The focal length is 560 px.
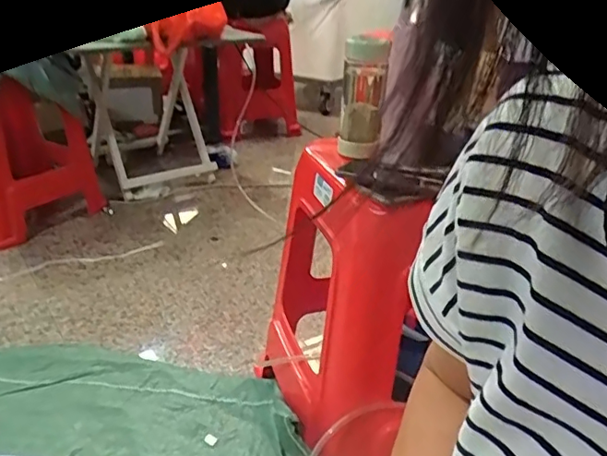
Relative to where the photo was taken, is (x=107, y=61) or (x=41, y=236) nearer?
(x=41, y=236)

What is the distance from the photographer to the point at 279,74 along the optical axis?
6.772 ft

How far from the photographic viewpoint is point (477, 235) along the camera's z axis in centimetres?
27.0

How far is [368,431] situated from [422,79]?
503 mm

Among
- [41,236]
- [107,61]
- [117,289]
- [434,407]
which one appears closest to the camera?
[434,407]

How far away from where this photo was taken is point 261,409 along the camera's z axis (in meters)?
1.003

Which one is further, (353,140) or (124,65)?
(124,65)

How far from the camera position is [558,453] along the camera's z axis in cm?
23.9

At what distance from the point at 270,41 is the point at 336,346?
142.3 cm

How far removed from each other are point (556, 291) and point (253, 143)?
1893mm

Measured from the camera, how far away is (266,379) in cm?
103.6

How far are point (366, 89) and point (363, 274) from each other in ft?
0.828

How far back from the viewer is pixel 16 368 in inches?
41.83

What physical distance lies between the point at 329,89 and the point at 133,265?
1.373 metres

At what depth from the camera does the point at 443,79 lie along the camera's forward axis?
2.569 ft

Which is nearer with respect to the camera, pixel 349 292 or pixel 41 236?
pixel 349 292

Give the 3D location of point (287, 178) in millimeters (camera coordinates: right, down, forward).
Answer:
(-54, -166, 1880)

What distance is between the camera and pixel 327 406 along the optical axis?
0.788 meters

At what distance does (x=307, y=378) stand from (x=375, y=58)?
476mm

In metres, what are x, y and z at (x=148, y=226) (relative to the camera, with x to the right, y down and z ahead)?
(-0.441, -0.004, 1.593)

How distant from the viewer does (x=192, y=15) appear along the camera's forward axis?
1.437m

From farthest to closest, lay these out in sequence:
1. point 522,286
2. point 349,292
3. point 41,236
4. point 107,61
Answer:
point 107,61 > point 41,236 > point 349,292 > point 522,286

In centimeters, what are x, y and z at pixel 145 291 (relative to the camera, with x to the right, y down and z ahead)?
(-37.1, 14.8, 130.7)
